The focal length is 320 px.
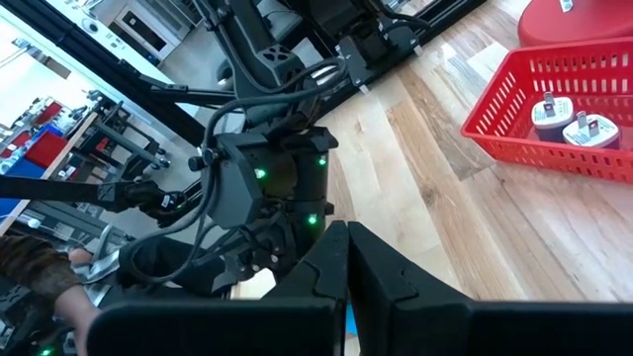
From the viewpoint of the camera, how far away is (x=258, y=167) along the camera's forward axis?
0.834 ft

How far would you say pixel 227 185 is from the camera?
252 mm

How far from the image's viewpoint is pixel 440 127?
410 mm

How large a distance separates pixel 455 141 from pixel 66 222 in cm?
331.2

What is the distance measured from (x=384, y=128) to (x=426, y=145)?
8.9 cm

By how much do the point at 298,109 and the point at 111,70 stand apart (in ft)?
1.355

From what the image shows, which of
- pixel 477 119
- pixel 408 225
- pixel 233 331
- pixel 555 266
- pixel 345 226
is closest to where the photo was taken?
pixel 233 331

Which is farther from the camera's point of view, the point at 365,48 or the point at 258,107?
the point at 365,48

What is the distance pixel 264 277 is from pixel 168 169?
3726mm

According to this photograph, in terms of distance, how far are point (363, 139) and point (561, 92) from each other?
0.816ft

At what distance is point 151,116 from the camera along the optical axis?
0.578m

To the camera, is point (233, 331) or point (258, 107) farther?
point (258, 107)

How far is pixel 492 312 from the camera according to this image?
0.035 metres

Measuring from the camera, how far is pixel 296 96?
0.921 ft

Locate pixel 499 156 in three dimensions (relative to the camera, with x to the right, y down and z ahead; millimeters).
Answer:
(185, -23, 322)

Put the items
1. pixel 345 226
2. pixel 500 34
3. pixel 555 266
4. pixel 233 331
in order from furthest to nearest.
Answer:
pixel 500 34 → pixel 555 266 → pixel 345 226 → pixel 233 331

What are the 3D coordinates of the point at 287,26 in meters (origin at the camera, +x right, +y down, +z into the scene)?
(-0.081, -0.424, 0.882)

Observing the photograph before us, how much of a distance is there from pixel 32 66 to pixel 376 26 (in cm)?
477.9

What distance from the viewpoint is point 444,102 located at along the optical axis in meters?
0.429

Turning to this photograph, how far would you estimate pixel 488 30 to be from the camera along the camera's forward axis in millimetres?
453

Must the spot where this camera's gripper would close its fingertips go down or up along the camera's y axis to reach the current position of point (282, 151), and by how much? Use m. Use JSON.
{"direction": "up", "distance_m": 0.043}

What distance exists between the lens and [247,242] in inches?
11.42

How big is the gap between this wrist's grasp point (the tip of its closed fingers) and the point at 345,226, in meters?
0.010

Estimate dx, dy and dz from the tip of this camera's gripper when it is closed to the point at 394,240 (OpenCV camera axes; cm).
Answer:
(7.6, 5.0, 25.0)

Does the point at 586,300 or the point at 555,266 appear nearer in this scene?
the point at 586,300

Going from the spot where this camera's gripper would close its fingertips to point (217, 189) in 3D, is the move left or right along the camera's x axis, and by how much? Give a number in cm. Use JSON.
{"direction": "left", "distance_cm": 9.2}

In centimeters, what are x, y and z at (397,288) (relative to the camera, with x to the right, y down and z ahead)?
(1.6, 2.1, 6.3)
